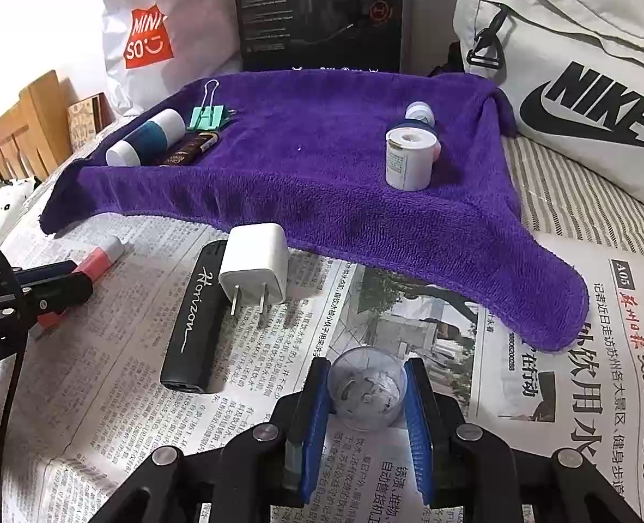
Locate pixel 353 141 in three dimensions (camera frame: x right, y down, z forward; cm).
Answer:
(2.3, -9.3, 24.9)

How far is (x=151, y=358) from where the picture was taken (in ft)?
0.455

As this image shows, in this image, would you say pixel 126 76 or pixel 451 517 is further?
pixel 126 76

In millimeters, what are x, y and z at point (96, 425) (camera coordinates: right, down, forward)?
(-106, 70, 113)

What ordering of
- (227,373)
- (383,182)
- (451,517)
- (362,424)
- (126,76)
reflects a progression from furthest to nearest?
(126,76), (383,182), (227,373), (362,424), (451,517)

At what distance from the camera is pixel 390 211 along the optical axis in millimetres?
141

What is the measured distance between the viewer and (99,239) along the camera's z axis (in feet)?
0.699

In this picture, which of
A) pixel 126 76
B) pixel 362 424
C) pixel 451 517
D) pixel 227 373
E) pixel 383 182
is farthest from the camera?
pixel 126 76

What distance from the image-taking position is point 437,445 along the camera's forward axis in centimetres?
6.9

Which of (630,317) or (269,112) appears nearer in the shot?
(630,317)

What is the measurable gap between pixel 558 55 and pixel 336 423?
0.976 ft

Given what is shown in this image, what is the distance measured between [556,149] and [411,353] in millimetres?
245

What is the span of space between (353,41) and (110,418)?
41.1 centimetres

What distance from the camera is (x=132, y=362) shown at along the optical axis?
0.138m

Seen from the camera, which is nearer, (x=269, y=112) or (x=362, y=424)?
(x=362, y=424)

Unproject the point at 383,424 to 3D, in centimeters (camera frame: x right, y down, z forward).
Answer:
(2.1, 5.9, 10.9)

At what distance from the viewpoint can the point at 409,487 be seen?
0.297ft

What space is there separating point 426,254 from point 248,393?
0.096 meters

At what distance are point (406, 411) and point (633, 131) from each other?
0.264 metres

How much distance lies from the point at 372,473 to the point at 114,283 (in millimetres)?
176

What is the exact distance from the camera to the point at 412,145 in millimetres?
179

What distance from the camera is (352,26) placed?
31.9 centimetres

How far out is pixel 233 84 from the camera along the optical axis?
0.339 meters
